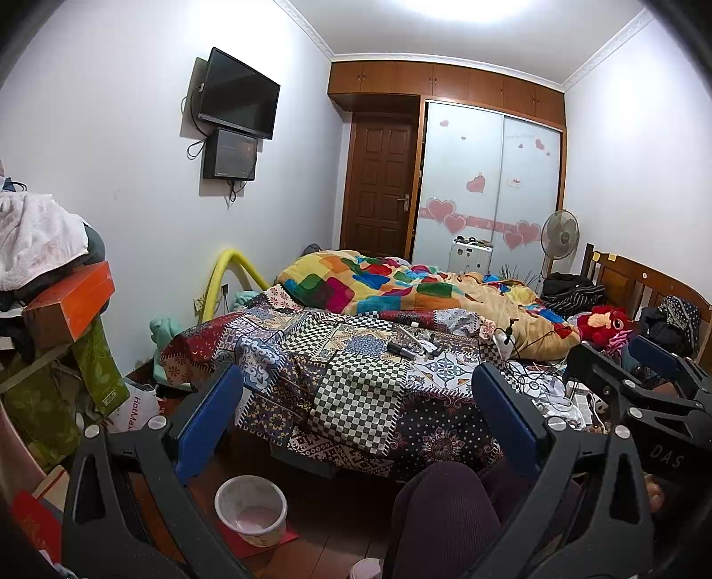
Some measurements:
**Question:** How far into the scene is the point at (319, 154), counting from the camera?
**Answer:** 101.1 inches.

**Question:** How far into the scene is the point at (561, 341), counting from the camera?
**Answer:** 33.5 inches.

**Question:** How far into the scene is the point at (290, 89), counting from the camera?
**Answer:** 68.8 inches.

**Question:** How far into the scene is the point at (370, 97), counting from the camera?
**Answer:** 93.9 inches.

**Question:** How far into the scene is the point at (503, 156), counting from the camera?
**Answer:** 84.5 inches.

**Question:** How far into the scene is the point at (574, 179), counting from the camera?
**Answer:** 72.0 inches.

